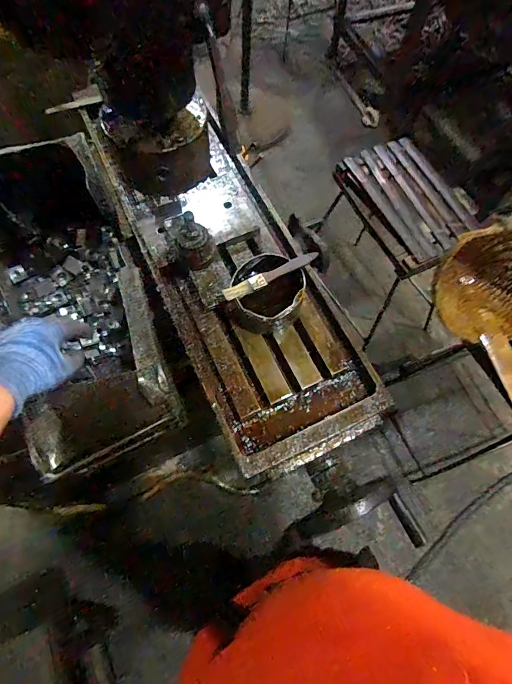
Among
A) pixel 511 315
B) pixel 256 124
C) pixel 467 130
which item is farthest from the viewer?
pixel 256 124

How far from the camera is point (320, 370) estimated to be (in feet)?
1.894

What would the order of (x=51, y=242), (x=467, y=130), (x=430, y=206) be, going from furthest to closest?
(x=467, y=130) > (x=430, y=206) > (x=51, y=242)

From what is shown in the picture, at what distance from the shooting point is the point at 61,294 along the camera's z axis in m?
0.675

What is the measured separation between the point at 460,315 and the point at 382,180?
736mm

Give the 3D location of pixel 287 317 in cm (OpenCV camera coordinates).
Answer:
(4.9, -3.8, 59.7)

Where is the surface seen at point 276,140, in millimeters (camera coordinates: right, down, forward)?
(106, -1054, 2008)

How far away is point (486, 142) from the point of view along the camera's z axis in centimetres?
162.6

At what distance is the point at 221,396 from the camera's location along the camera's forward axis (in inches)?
21.98

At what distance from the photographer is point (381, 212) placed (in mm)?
1056

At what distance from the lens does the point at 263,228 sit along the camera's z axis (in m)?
0.643

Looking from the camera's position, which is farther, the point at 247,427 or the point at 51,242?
the point at 51,242

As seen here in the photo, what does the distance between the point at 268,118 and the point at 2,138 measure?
164.1cm

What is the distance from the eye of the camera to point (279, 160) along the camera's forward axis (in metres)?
2.052

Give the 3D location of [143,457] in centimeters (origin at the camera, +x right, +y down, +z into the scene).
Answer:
(-17.3, 17.7, 59.0)

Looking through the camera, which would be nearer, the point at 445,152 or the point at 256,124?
the point at 445,152

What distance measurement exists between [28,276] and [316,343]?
0.524m

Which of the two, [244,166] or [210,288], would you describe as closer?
[210,288]

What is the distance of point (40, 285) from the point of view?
2.251 ft

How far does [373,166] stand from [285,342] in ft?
2.596

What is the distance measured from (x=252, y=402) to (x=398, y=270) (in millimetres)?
661

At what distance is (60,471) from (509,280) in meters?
0.638

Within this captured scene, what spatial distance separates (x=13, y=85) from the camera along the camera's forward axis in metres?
0.660
